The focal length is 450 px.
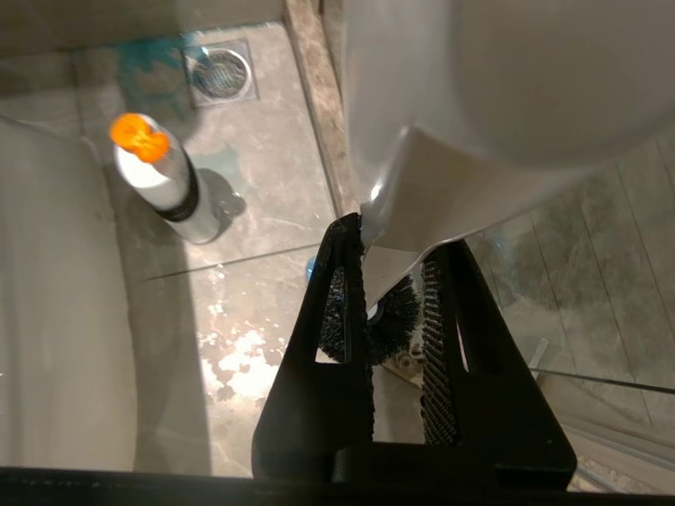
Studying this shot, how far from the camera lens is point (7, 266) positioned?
0.974 feet

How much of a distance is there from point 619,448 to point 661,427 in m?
0.090

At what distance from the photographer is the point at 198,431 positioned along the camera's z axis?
1.954 ft

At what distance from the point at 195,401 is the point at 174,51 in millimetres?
517

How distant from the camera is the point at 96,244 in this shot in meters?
0.564

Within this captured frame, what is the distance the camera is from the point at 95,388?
49.4 centimetres

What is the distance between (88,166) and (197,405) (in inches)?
13.94

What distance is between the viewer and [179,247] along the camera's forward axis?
24.96 inches

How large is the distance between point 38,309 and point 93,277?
154mm

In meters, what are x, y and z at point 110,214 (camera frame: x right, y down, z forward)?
(-0.313, -0.053, 0.626)

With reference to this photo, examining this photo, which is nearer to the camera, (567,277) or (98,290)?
(98,290)

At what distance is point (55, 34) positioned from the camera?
0.639 metres

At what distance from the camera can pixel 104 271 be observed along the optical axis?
0.568 m

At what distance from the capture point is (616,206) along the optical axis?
0.700 m

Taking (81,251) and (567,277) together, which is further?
(567,277)

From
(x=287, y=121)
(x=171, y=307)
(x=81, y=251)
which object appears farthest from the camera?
(x=287, y=121)

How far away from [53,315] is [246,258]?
26.1 cm

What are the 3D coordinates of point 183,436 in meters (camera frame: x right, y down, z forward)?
(-0.202, 0.241, 0.592)

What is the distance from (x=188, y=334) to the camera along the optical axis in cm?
61.5

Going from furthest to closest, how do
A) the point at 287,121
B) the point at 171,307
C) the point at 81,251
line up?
the point at 287,121
the point at 171,307
the point at 81,251

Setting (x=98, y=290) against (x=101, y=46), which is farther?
(x=101, y=46)

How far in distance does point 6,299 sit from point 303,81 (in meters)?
0.518

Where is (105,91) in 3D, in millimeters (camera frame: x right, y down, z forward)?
(-342, -238, 667)
